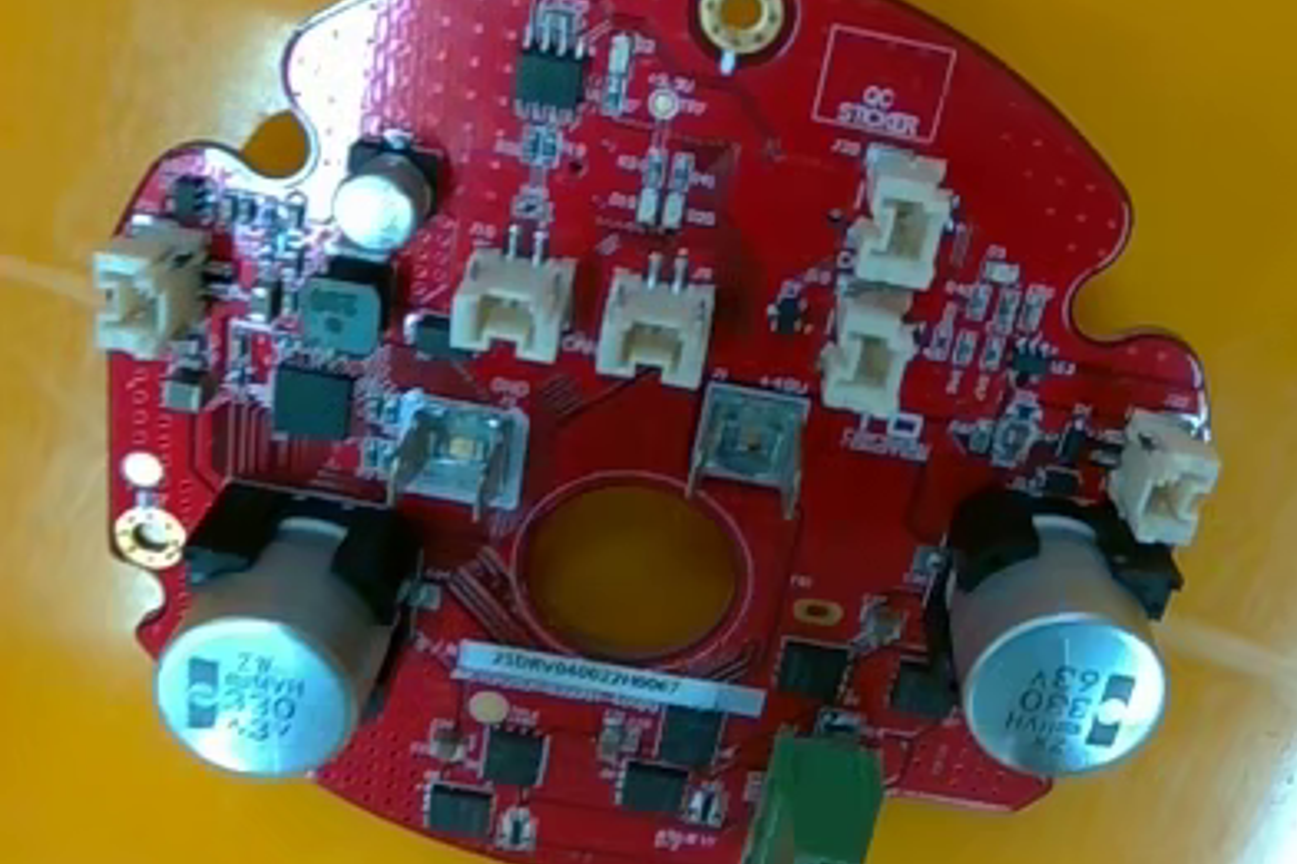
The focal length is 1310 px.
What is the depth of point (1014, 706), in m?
0.100
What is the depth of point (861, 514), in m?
0.111
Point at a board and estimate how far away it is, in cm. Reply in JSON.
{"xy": [660, 398], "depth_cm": 10.7}
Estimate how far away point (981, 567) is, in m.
0.105
